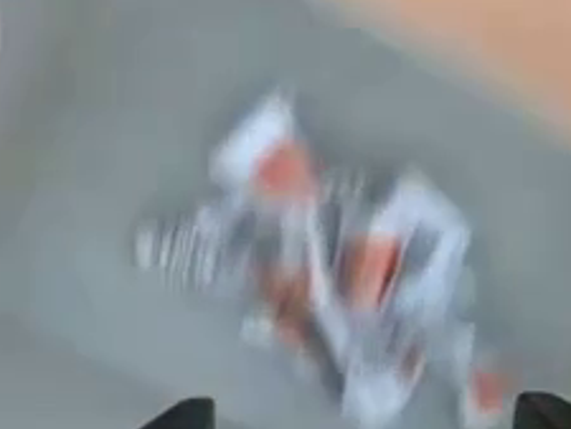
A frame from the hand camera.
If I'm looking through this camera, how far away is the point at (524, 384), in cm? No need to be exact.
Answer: 26 centimeters or so.
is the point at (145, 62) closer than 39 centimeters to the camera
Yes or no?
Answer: Yes.
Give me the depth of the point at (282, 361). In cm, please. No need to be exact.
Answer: 25 centimeters.
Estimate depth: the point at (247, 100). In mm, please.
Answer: Estimated at 234 millimeters.
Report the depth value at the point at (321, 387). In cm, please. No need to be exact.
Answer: Estimated at 26 centimeters.
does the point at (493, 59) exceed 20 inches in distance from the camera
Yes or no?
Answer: No.
